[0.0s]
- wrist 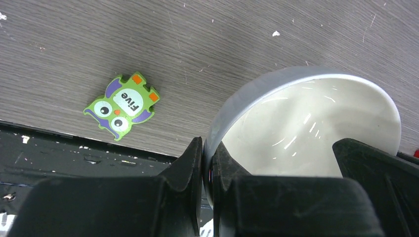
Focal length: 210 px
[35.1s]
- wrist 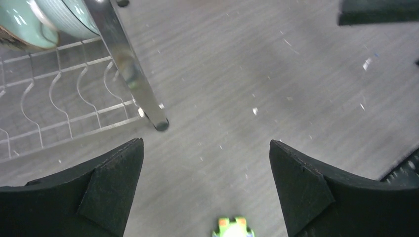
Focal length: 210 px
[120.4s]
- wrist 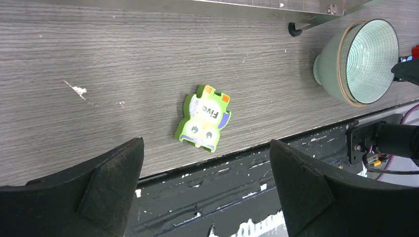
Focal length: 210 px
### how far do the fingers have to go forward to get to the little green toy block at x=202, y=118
7.2 centimetres.

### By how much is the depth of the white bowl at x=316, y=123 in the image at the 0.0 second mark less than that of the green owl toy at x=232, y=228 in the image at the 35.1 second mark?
10.6 centimetres.

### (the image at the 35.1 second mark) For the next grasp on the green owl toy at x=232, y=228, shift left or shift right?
Right.

